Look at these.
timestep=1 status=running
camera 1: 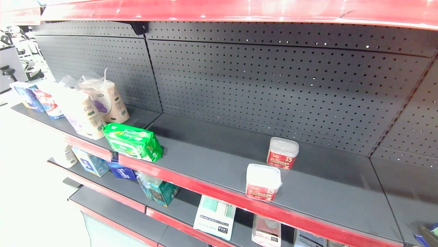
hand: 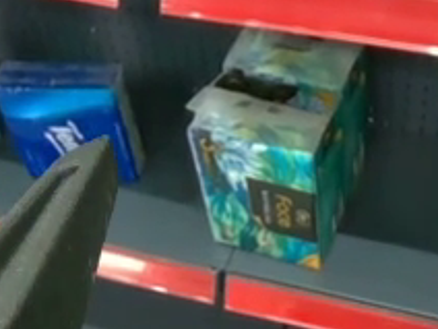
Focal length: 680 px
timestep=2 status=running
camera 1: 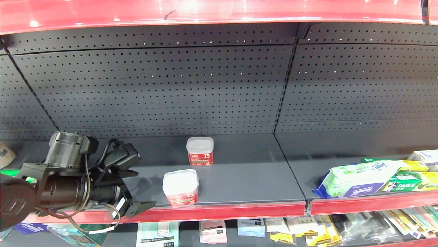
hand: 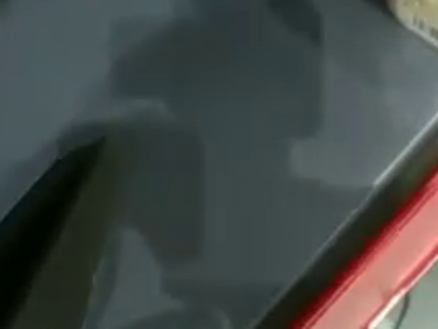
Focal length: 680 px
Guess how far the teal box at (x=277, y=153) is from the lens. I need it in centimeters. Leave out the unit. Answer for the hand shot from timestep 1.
65

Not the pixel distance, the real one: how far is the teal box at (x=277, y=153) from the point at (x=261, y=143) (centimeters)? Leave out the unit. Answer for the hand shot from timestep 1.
2

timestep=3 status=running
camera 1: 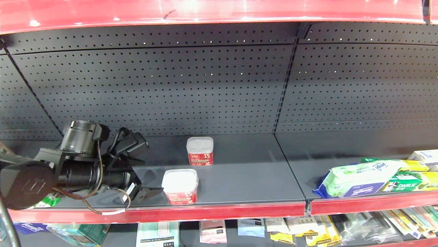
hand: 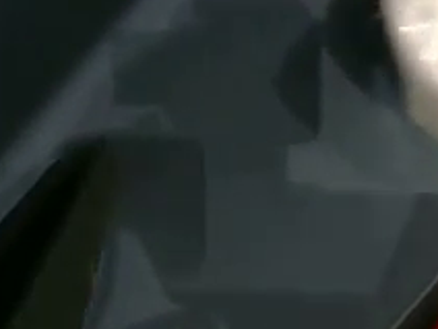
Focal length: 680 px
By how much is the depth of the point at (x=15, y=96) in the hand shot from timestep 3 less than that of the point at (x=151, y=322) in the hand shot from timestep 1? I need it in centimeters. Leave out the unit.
91

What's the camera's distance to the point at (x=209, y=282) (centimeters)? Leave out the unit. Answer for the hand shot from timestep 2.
22

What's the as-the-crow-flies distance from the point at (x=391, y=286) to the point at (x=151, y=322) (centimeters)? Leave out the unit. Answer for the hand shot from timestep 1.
53

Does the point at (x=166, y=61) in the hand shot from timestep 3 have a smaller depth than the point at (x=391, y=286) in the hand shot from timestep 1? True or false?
true

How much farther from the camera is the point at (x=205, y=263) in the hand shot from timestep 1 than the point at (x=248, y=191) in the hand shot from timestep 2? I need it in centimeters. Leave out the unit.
58

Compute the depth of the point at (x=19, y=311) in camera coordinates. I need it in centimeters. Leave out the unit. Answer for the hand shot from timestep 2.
9

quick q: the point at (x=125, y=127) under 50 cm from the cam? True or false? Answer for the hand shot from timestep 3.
true

